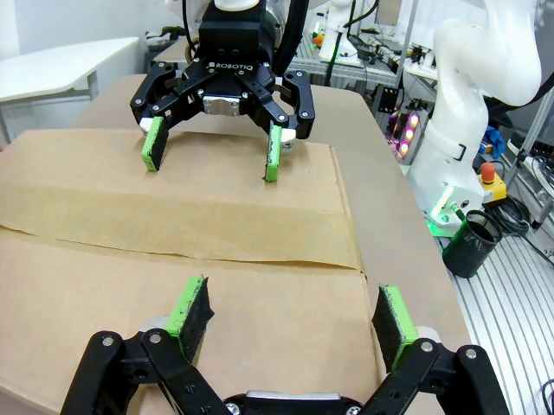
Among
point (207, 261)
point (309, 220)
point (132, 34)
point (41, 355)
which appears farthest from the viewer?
point (132, 34)

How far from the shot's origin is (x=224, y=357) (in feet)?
0.440

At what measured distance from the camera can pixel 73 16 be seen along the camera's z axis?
4.484ft

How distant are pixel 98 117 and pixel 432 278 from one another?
61.3cm

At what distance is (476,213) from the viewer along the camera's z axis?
49.4 cm

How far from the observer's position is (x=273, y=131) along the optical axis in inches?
9.02

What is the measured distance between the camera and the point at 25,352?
11.3cm

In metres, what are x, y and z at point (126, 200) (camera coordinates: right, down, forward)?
(-0.106, -0.008, 0.204)

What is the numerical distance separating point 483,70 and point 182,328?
20.51 inches

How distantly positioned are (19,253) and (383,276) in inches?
12.84

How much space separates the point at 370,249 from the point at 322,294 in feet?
0.640

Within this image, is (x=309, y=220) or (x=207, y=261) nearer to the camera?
(x=207, y=261)

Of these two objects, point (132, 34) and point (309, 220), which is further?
point (132, 34)

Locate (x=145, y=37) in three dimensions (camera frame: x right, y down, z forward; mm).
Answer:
(-1208, -1605, 2402)

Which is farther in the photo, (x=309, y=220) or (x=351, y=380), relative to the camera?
(x=309, y=220)

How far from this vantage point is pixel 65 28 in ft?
4.381

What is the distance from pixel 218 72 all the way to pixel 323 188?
0.444 ft

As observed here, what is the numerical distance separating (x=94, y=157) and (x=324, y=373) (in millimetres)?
241

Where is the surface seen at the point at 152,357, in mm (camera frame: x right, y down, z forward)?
(-40, 46, 87)

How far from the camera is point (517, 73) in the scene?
13.00 inches

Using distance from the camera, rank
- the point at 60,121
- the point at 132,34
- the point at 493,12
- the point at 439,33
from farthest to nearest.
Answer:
the point at 132,34, the point at 60,121, the point at 439,33, the point at 493,12

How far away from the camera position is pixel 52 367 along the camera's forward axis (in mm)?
112

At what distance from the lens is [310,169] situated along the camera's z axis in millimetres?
247
